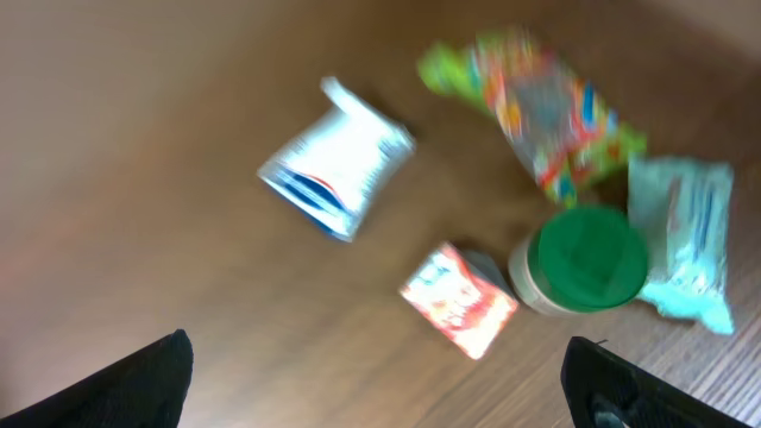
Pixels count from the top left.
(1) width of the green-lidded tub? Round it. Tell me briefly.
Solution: roughly 9 cm
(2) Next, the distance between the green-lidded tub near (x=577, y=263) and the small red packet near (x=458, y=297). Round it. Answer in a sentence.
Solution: I get 9 cm.
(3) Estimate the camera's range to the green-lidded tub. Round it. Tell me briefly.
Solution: Estimated at 24 cm.
